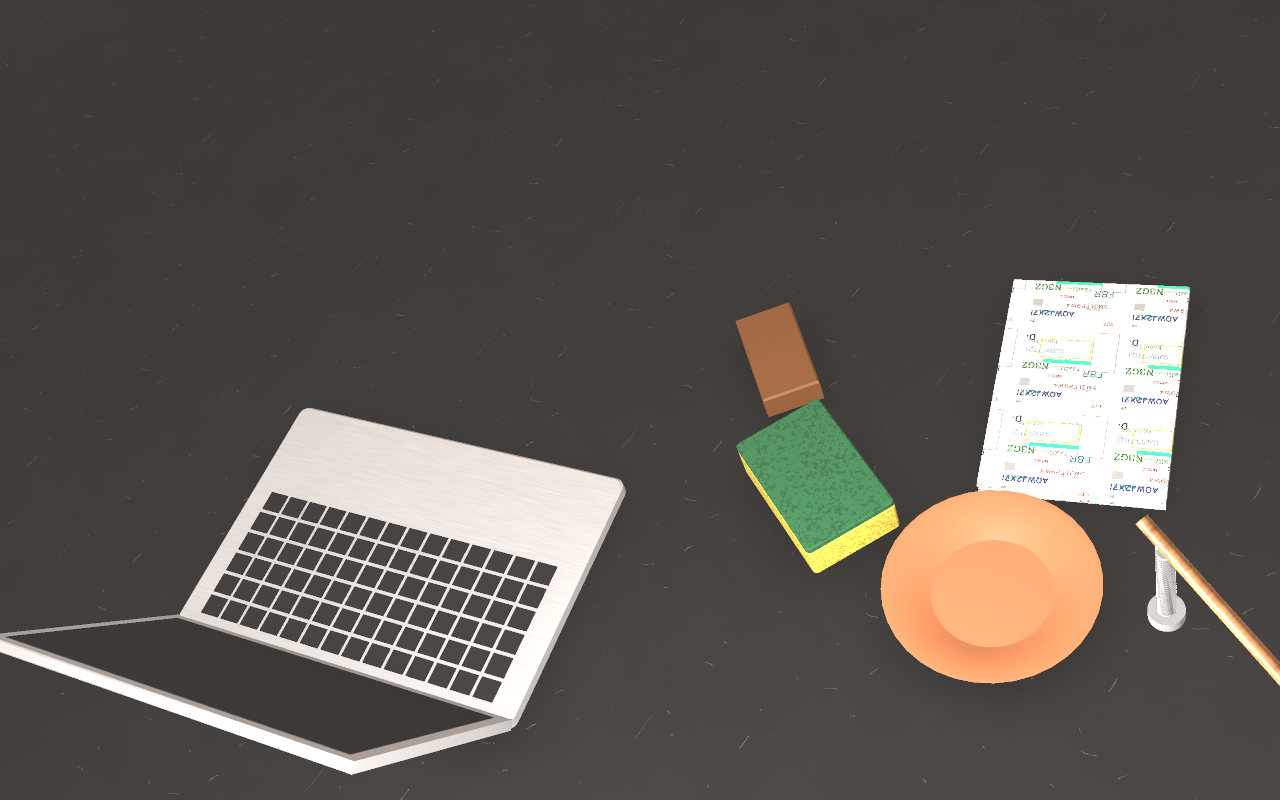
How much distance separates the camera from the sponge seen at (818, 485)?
Approx. 112.6 cm
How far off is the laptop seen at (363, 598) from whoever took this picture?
Approx. 120.1 cm
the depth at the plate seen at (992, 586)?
Approx. 108.1 cm
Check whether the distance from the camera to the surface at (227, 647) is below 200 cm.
Yes
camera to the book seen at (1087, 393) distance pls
Approx. 114.1 cm
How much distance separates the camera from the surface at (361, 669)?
Approx. 116.7 cm
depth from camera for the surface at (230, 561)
Approx. 125.7 cm
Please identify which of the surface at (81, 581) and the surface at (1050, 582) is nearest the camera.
The surface at (1050, 582)
